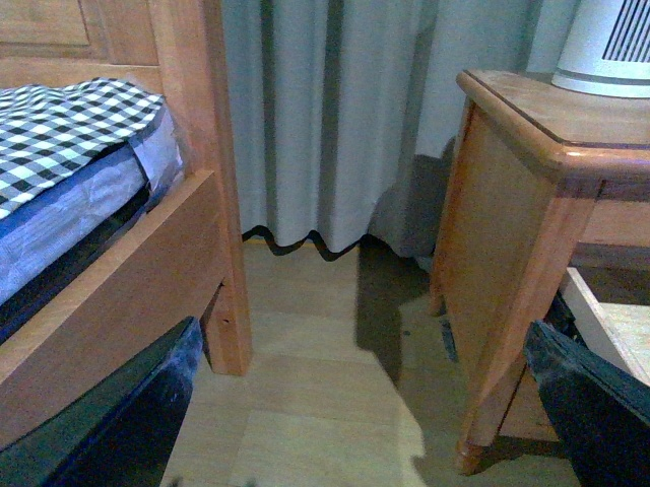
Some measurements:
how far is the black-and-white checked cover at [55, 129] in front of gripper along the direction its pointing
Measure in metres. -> roughly 0.266 metres
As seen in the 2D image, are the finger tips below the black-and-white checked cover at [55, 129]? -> yes
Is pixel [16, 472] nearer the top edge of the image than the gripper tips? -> no
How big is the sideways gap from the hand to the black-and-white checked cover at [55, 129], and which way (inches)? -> 9.3 inches to the left
